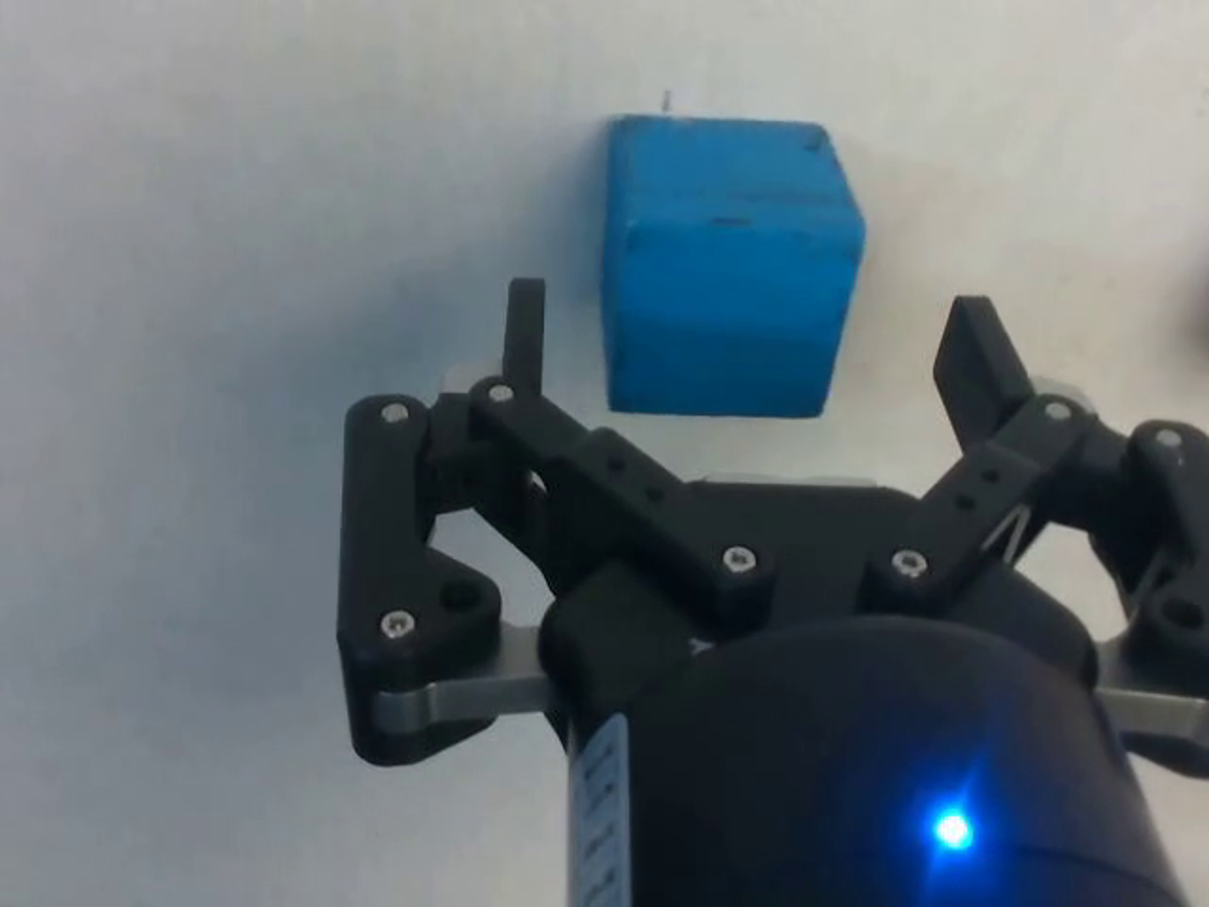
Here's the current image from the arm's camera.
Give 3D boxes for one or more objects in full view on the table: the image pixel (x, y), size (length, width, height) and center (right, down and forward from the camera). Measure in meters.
1. blue cube: [733, 250], [0.050, 0.047, 0.053], [0.024, -0.044, 0.262] m

